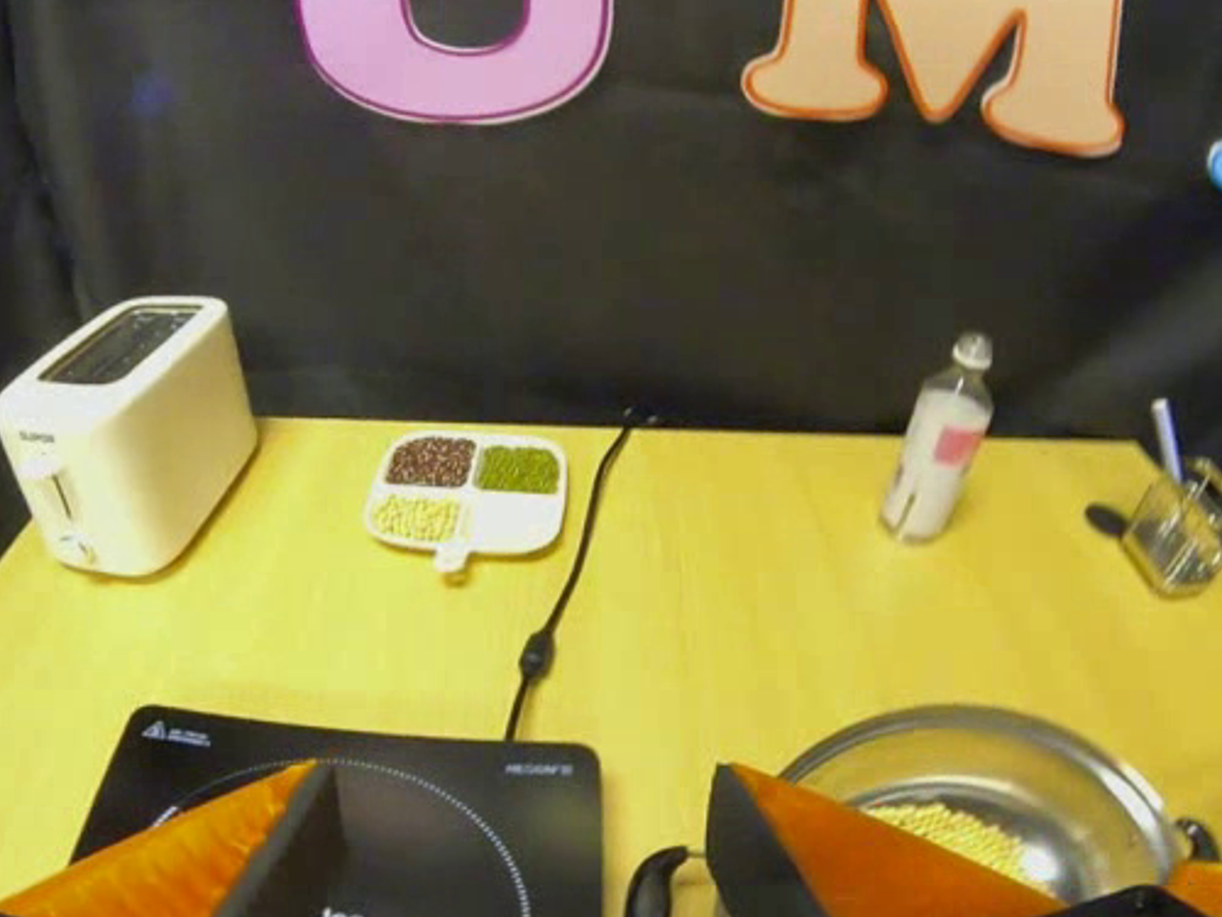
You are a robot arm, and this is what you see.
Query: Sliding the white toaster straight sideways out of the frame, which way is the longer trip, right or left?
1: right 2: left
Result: 1
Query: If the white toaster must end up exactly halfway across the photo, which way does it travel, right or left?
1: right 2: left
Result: 1
